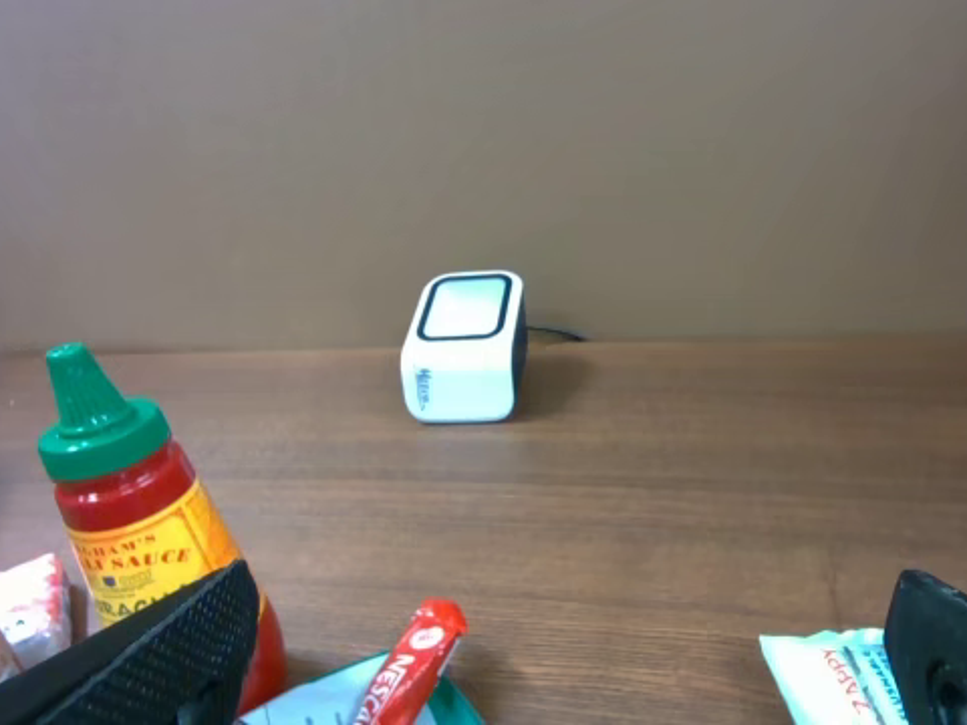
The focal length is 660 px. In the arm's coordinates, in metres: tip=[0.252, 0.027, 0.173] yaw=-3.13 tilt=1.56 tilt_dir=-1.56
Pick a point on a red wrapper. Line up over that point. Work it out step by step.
Red wrapper: pixel (405, 681)
Spot straight below the gripper: below the image
Error right in the image: about -0.083 m
Error up in the image: about 0.117 m
Image right, in the arm's axes = (cos(yaw), sin(yaw)) = (cos(-3.13), sin(-3.13)) = (-1.000, -0.012)
Image up, in the arm's axes = (-sin(yaw), cos(yaw)) = (0.012, -1.000)
Move = error right * image right + error up * image up = -0.083 * (-1.000, -0.012) + 0.117 * (0.012, -1.000) = (0.084, -0.116) m
Goal = tip + move = (0.252, 0.027) + (0.084, -0.116) = (0.336, -0.089) m
Length of the move = sqrt(0.084^2 + (-0.116)^2) = 0.143 m
Lined up already (within 0.02 m)? 0.143 >= 0.02, so no
